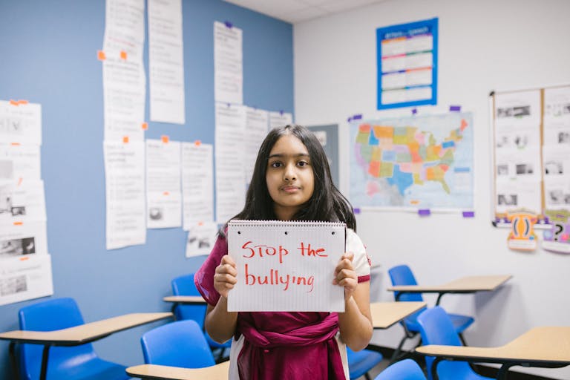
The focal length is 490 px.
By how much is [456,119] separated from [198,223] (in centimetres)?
211

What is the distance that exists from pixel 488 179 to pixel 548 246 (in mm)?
611

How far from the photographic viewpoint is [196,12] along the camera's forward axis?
370 centimetres

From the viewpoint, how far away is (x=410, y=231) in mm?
3967

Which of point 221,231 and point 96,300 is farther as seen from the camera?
point 96,300

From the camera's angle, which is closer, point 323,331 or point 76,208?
point 323,331

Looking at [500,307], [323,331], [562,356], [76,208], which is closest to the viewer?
[323,331]

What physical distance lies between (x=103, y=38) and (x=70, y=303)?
1.62 meters

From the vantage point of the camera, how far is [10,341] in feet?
7.48

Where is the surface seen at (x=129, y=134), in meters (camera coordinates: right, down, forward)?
(-1.02, -0.36, 3.19)

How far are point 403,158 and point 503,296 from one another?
50.1 inches

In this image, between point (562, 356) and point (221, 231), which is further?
point (562, 356)

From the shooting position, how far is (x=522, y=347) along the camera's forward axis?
1.97 metres

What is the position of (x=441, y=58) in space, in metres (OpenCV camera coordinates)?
(1.21, -1.02, 3.76)

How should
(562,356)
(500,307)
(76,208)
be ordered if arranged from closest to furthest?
1. (562,356)
2. (76,208)
3. (500,307)

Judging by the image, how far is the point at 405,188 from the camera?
13.0 ft

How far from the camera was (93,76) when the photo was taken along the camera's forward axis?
300cm

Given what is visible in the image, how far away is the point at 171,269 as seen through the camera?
3.49m

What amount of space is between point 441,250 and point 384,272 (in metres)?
0.55

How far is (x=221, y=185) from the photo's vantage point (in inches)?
153

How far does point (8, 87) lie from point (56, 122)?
1.01 feet

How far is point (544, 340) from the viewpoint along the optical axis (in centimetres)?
206

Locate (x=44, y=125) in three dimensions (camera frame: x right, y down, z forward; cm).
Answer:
(-136, -36, 274)
